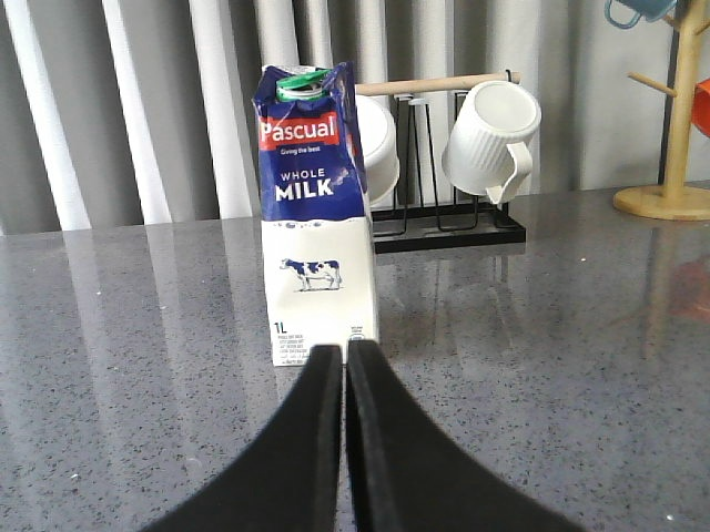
At what distance from the camera does the point at (253, 222) appear, in inches? 29.1
distance camera the point at (221, 210)
Give it in inches. 30.2
Please tell me the depth of the point at (90, 510) as seen from the camera. Give it in inches. 10.7
Which object lies further away from the lens, the point at (239, 162) or the point at (318, 341)? point at (239, 162)
Give me the range from the camera to the point at (362, 217). Give it in inches. 13.3
Find the depth of the point at (301, 141). Give it in inches. 13.0
What is the direct line distance between the point at (301, 141) and the point at (221, 210), in inches? 18.3
If you measured straight from the point at (239, 162) to the point at (362, 217) with a ruler, what would you get, in inches? 17.4
